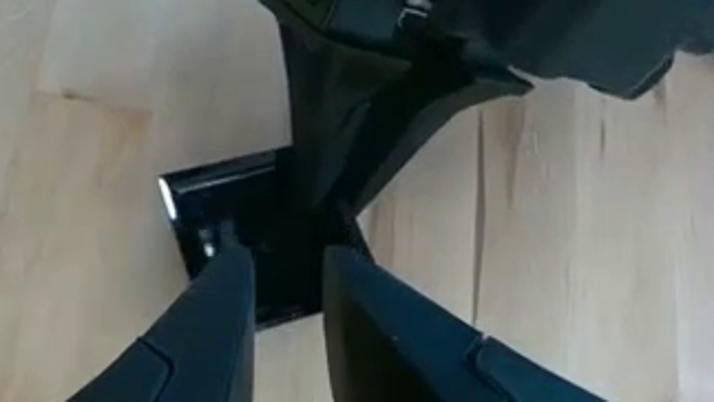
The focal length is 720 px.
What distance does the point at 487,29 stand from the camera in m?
0.188

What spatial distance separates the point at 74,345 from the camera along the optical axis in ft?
0.761

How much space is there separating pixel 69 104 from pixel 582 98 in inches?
8.35

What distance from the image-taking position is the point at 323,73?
223 millimetres

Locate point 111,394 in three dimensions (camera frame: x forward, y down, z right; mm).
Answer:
(61, 17, -22)

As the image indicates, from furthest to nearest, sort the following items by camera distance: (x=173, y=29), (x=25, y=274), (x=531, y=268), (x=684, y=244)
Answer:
(x=684, y=244) → (x=531, y=268) → (x=173, y=29) → (x=25, y=274)

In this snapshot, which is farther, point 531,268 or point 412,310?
point 531,268

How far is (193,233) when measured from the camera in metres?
0.242

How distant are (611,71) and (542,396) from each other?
13.7cm

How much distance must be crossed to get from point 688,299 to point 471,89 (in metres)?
0.146

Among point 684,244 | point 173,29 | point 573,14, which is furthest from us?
point 684,244

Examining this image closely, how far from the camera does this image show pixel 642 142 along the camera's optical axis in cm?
32.7

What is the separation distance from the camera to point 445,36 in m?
0.221

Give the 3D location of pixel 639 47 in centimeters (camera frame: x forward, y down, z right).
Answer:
(18.3, -3.7, 6.7)

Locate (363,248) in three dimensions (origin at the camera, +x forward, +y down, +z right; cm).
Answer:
(26.4, 1.7, 0.1)

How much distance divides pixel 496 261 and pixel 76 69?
17.6 centimetres

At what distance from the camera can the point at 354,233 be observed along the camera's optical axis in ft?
0.865

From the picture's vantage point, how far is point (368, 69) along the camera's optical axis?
22.0 cm

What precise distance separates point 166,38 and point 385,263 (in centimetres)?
11.9

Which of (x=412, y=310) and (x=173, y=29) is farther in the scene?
(x=173, y=29)

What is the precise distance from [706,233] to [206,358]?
0.302 metres

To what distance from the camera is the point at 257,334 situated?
0.254 metres

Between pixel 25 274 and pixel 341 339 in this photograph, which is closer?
pixel 341 339
